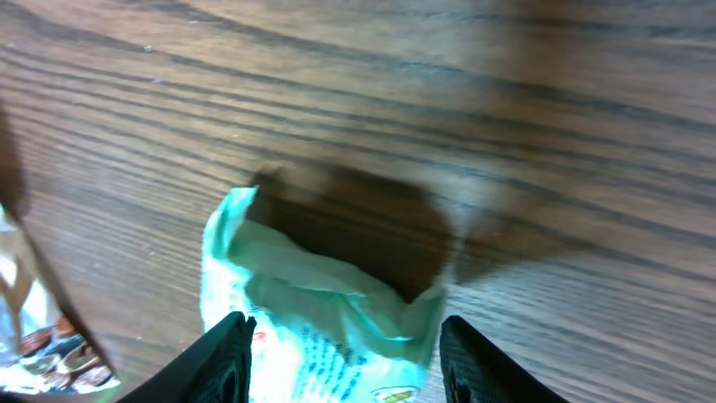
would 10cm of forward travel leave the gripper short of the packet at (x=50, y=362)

no

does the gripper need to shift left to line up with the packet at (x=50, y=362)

yes

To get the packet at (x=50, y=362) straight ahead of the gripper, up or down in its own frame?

down

